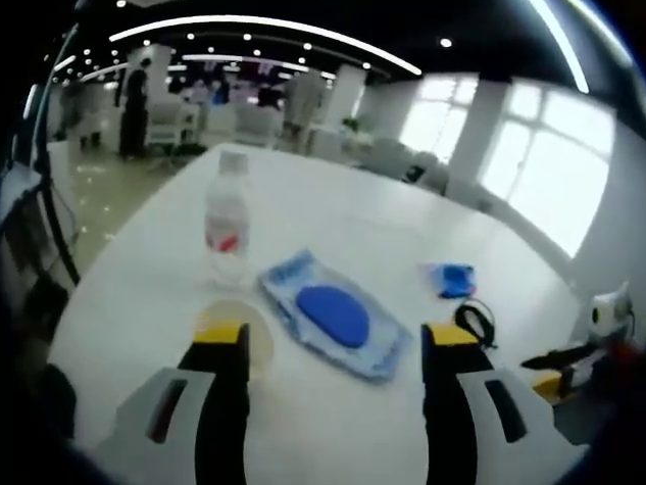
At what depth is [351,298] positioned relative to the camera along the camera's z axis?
0.300m

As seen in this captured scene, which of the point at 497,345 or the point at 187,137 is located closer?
the point at 497,345

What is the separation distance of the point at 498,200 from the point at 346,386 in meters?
2.846

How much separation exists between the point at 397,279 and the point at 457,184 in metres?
1.423

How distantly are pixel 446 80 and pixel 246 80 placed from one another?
3373 millimetres

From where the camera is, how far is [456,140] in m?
2.590

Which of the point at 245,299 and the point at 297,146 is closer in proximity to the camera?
the point at 245,299

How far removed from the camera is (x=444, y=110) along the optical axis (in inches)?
109.74

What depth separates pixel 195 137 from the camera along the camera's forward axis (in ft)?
8.883

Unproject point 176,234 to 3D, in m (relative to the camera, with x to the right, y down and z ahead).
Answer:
(-0.253, -0.012, 0.311)

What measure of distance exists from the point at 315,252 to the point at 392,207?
457 mm

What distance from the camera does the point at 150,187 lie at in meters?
1.750

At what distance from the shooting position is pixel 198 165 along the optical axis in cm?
57.7

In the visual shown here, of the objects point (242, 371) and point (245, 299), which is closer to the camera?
point (242, 371)

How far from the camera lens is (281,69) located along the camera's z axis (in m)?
2.251

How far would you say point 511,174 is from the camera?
5.801ft

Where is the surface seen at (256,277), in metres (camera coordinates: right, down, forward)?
(-0.095, 0.050, 0.299)

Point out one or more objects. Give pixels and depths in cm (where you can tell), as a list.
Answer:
- coiled black cable (475, 322)
- small blue packet (451, 280): 39.9 cm
- white table (354, 232): 49.6 cm
- paper cup (260, 342): 14.1 cm
- clear water bottle (227, 230)
- blue wipes pack (331, 316): 26.5 cm
